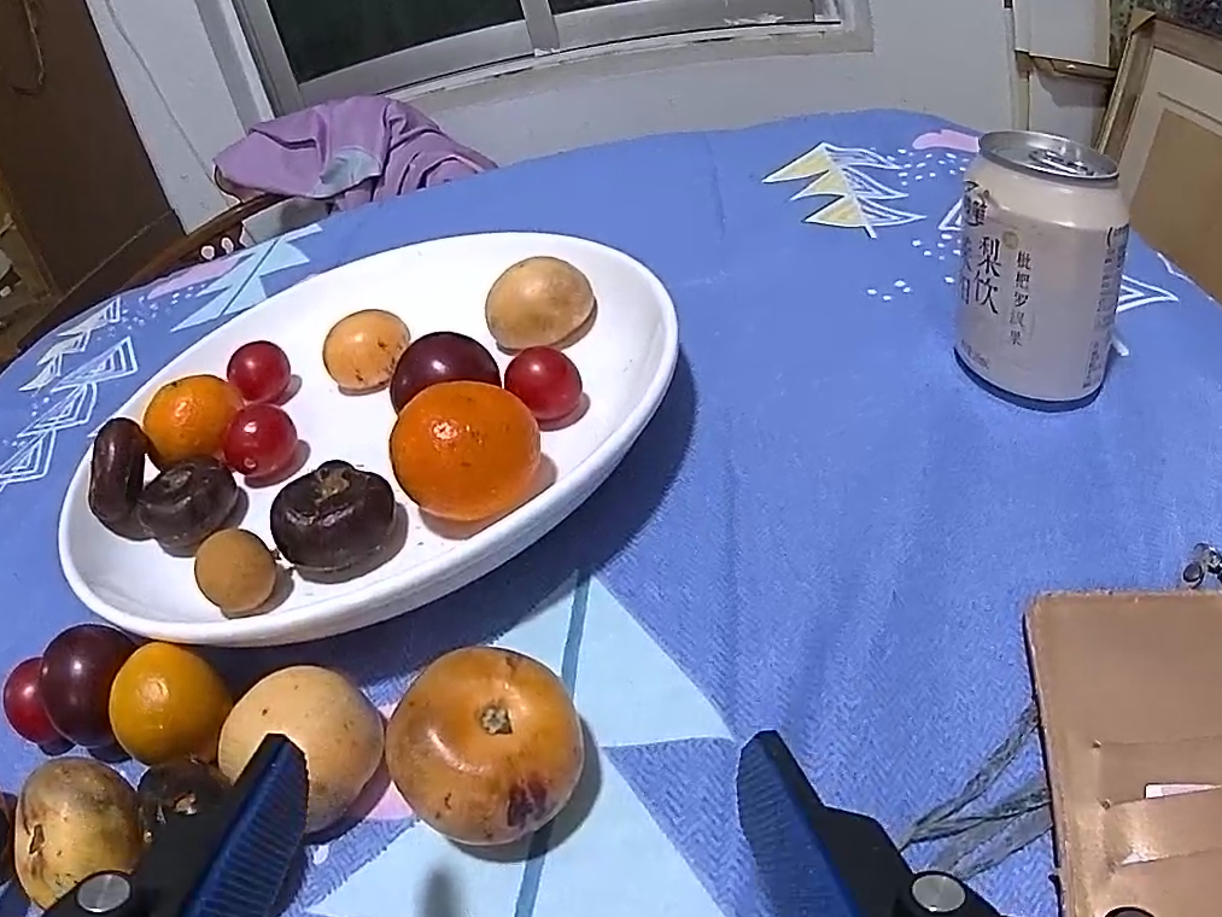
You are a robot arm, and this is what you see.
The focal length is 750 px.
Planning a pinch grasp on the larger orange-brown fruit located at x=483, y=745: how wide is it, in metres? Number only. 0.042
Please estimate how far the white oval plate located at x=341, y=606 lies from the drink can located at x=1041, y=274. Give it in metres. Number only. 0.238
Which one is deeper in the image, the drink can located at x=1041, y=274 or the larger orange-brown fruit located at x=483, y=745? drink can
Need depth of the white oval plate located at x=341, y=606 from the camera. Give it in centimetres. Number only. 18.3
